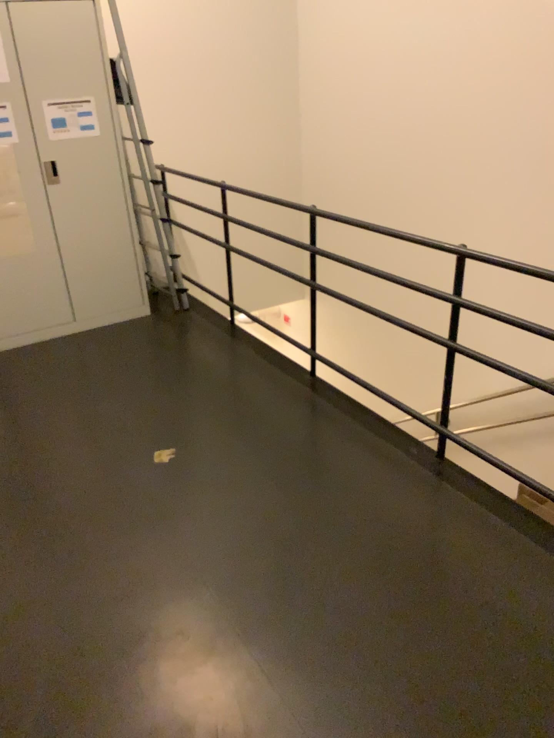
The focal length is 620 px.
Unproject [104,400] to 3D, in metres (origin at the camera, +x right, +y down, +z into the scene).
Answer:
(-0.87, 0.20, 3.14)

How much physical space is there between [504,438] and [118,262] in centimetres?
268

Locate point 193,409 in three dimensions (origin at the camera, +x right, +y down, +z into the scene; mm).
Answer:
(-402, 236, 3016)

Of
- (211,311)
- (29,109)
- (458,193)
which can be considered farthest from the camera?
(211,311)

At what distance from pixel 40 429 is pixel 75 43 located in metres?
2.15

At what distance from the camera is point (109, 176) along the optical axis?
12.3 feet

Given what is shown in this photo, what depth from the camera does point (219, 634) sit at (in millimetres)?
1795

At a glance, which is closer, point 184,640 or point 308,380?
point 184,640

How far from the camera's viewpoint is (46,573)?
2.06m

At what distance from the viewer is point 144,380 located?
131 inches

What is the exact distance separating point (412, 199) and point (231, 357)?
5.28 ft

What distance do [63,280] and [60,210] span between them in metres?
0.42

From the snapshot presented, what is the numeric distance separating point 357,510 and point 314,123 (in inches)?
133

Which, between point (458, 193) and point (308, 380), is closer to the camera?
point (308, 380)

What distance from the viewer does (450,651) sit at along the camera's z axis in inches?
67.4

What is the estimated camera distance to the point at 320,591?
75.7 inches

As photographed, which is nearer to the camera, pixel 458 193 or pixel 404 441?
pixel 404 441

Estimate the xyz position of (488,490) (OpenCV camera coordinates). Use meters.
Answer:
(0.80, 0.49, 2.33)

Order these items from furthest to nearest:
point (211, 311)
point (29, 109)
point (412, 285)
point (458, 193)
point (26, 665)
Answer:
point (211, 311), point (458, 193), point (29, 109), point (412, 285), point (26, 665)

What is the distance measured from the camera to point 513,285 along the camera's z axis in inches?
141

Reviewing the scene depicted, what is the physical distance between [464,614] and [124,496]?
1.31 m

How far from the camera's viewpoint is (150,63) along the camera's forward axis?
4145mm

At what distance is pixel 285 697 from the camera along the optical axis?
162 cm
